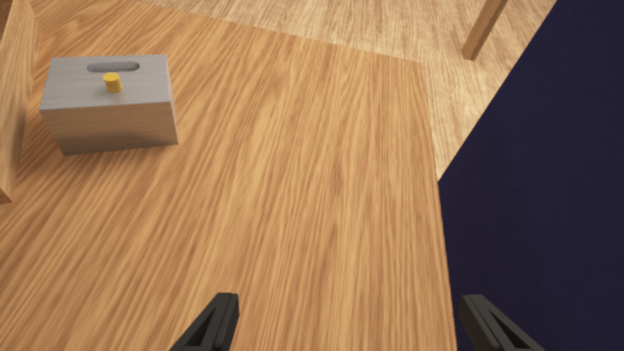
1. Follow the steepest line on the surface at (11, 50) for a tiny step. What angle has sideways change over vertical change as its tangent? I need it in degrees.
0
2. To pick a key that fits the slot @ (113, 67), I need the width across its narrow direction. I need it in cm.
2
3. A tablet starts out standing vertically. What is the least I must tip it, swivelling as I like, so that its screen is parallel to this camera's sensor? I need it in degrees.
49
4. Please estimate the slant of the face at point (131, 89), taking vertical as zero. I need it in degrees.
90
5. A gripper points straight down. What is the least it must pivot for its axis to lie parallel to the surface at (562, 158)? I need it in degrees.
0
